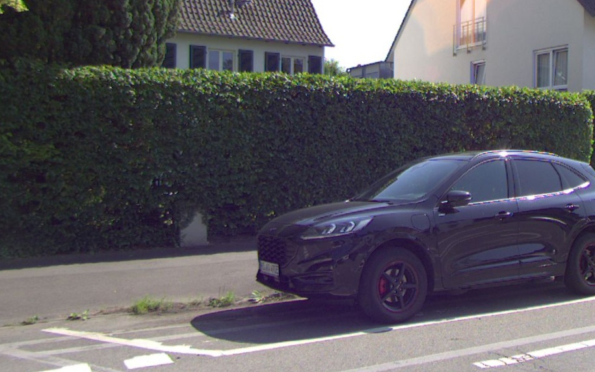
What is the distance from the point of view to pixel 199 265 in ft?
29.9

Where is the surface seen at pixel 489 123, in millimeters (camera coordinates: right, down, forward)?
(3852, -1206, 12484)

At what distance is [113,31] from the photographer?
981 cm

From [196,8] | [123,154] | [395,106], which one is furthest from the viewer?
[196,8]

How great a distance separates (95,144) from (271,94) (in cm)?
287

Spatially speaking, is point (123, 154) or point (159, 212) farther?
point (159, 212)

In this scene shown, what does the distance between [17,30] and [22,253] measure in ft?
9.79

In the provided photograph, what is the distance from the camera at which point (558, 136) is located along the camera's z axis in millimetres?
13251

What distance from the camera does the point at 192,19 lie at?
2390 cm

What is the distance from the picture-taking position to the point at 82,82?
9426 millimetres

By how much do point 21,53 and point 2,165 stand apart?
5.05ft

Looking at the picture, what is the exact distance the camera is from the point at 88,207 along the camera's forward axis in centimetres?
974

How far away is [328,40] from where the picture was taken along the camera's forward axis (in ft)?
83.3

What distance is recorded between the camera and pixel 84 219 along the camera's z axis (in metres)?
9.81

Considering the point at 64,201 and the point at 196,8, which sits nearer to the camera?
the point at 64,201

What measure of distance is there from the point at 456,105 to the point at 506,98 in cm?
124

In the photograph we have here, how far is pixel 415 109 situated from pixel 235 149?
3.50m

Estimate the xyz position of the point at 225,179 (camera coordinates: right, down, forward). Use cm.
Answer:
(-115, -11, 1076)

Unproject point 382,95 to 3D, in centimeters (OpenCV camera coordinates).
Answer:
(156, -158, 1150)

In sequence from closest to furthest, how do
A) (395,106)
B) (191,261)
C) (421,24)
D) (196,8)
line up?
(191,261)
(395,106)
(196,8)
(421,24)

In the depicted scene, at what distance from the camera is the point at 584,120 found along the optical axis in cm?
1355

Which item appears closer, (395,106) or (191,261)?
(191,261)

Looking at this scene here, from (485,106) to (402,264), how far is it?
23.1 ft
